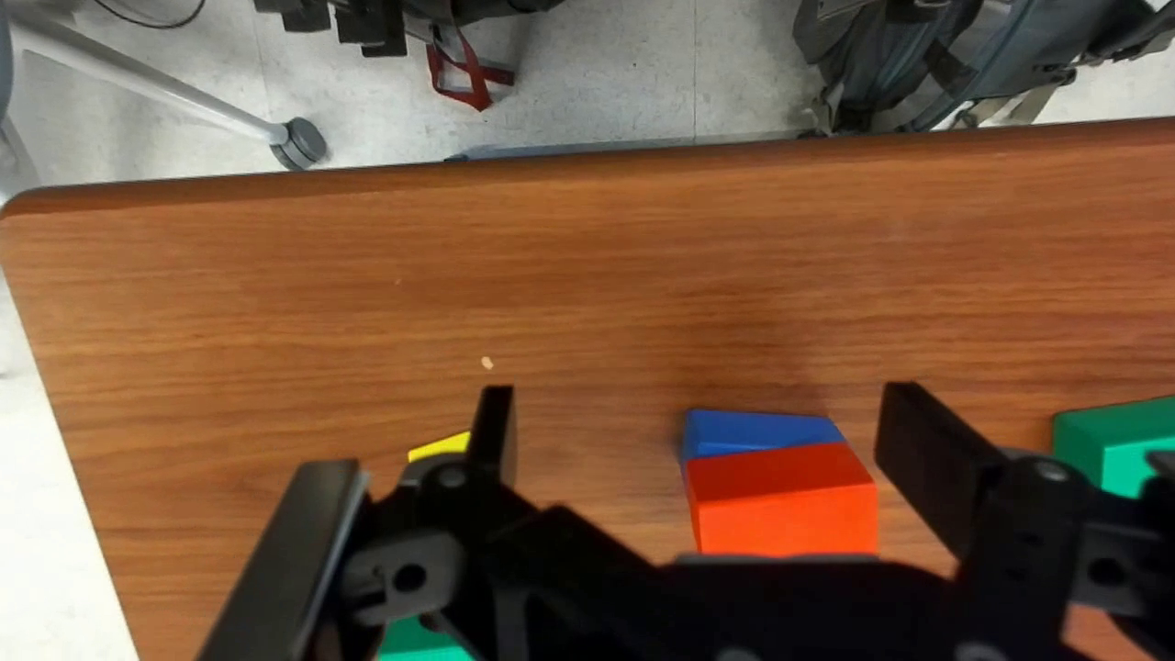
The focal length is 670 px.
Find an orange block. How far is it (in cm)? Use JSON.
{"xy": [786, 506], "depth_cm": 23.3}
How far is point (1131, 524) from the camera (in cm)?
11.0
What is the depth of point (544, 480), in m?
0.298
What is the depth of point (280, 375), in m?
0.286
